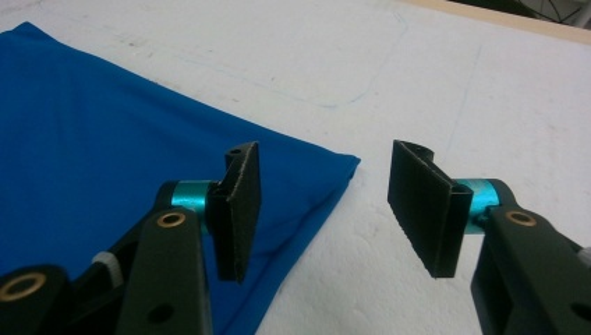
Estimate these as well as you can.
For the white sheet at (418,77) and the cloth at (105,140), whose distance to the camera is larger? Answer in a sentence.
I'd go with the white sheet.
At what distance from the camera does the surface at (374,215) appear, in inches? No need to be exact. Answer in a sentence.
I'd say 7 inches.
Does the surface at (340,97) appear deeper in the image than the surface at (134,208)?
Yes
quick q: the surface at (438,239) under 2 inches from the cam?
No
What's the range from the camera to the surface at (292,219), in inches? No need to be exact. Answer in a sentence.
The depth is 7 inches.
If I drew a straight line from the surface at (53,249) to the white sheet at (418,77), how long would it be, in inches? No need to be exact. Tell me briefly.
Around 11 inches, point to point.
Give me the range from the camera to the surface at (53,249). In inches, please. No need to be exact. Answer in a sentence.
It's roughly 6 inches from the lens.
